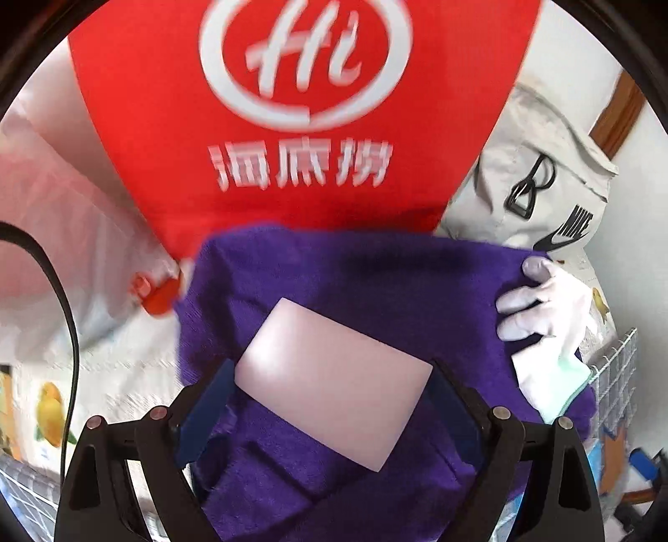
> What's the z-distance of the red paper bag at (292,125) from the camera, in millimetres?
I'd estimate 93 millimetres.
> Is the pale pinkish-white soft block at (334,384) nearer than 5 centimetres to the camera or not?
no
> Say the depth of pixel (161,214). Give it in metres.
0.13 metres, roughly.
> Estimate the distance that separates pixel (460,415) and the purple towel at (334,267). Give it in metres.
I'd say 0.12 metres.
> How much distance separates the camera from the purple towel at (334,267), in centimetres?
The depth is 16 centimetres.
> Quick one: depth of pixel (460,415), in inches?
It's roughly 3 inches from the lens.
